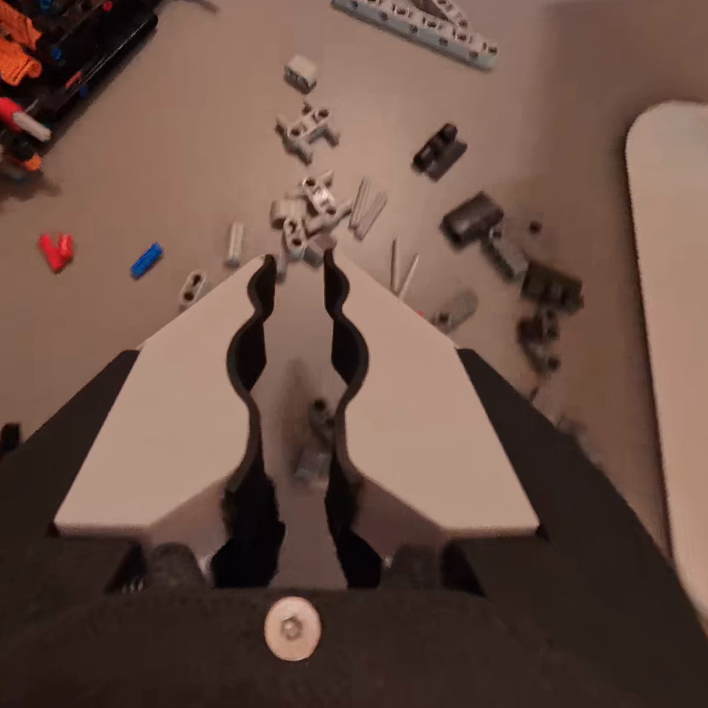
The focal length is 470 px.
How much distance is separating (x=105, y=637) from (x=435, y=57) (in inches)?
10.17

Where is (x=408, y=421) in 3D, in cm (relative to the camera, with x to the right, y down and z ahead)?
(0.8, 1.0, 8.2)

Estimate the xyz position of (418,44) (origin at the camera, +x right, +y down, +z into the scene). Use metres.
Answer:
(0.032, -0.156, 0.225)

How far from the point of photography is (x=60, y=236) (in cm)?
18.2

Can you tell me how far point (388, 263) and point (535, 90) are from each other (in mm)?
119

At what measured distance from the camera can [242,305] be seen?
10.3cm

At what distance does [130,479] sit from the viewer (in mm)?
68

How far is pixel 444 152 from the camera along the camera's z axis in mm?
215

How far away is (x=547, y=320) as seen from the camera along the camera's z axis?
21.3cm

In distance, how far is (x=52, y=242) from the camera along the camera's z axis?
0.595 ft

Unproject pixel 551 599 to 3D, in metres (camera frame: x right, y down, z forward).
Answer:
(0.023, 0.028, 0.063)

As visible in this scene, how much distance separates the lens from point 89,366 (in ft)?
0.597

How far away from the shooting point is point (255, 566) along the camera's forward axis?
185mm

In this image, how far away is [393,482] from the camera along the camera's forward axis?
0.073 m
